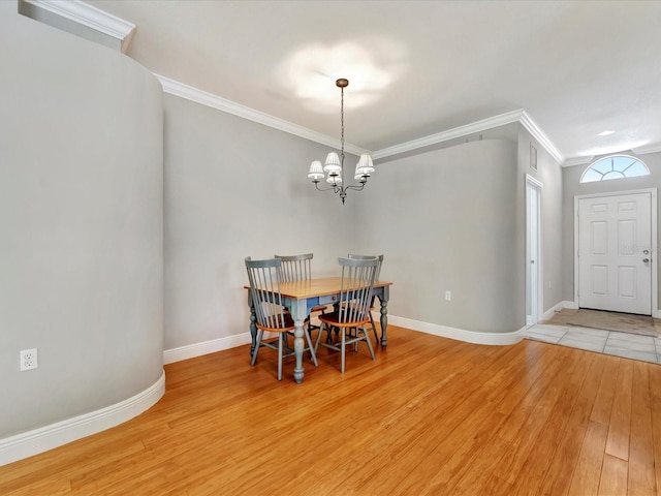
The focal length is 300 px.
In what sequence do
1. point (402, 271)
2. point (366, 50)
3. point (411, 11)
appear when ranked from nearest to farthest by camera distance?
point (411, 11) → point (366, 50) → point (402, 271)

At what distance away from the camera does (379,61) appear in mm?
2633

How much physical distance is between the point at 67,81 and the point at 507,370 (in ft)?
13.5

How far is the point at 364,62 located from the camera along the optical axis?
8.68ft

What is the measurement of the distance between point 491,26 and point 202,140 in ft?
9.21

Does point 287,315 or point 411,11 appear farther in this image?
point 287,315

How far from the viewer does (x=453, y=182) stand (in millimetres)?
3852

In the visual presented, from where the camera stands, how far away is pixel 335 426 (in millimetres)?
1951

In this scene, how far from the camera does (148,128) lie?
2215 millimetres

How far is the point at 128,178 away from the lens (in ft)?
6.83

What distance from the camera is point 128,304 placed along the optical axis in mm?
2066

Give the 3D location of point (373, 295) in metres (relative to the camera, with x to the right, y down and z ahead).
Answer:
(0.45, 0.49, 3.13)

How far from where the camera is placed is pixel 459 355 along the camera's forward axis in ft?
10.5

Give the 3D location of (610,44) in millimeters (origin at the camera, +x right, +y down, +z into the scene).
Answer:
(2266, -1640, 2402)

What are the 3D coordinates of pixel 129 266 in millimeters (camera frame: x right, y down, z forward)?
(-1399, 126, 2070)

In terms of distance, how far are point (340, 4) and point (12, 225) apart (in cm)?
242

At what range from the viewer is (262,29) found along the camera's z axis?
89.1 inches

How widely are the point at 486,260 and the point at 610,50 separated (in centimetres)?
217

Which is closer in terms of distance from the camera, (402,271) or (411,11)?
(411,11)

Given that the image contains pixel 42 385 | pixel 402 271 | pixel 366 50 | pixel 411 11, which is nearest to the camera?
pixel 42 385

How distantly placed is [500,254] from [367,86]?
8.06 ft

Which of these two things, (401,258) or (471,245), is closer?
(471,245)

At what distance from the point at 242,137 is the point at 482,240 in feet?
10.4
